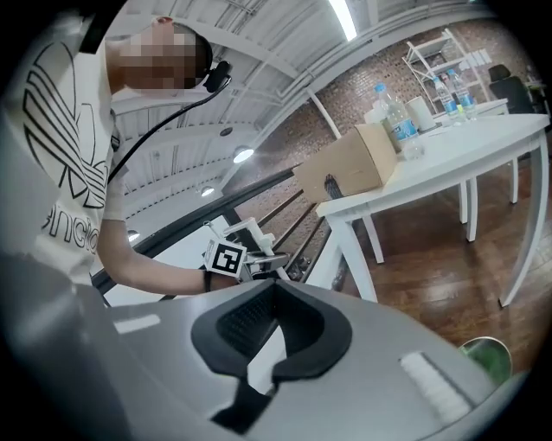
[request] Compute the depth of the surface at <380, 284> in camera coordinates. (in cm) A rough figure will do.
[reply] The depth is 74 cm.
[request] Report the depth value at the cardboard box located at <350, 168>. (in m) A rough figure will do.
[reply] 0.32 m, roughly.
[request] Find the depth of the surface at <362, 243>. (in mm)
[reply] I'd estimate 1194 mm.
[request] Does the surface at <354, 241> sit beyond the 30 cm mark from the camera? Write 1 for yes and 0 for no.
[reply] 1
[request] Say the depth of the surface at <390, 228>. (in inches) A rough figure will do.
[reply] Depth: 39 in.
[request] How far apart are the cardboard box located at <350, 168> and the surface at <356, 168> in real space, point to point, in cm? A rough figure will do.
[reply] 2 cm
